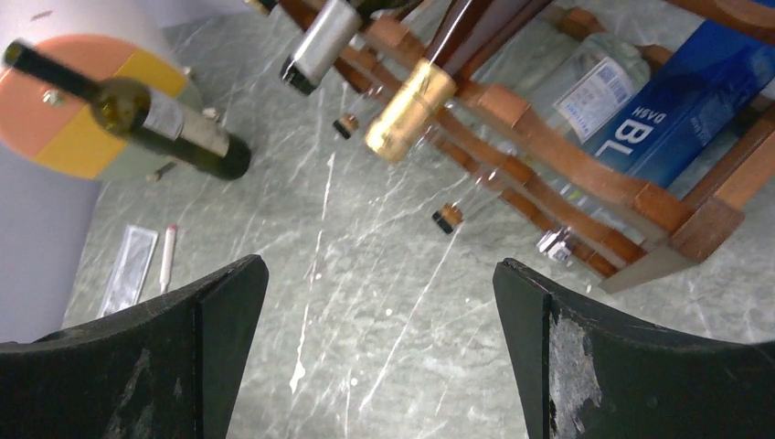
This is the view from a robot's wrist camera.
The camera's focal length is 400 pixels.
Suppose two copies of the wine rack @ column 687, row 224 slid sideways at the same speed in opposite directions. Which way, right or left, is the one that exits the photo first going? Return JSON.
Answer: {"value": "right"}
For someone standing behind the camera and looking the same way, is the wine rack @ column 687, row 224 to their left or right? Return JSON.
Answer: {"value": "right"}
